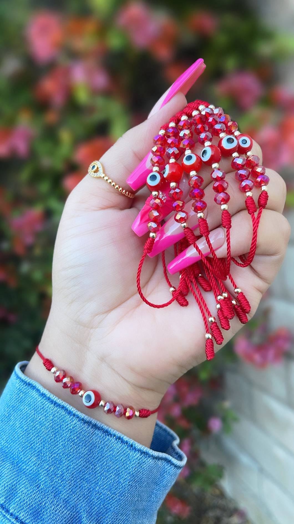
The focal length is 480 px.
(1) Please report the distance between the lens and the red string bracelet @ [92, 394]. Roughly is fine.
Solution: 8 in
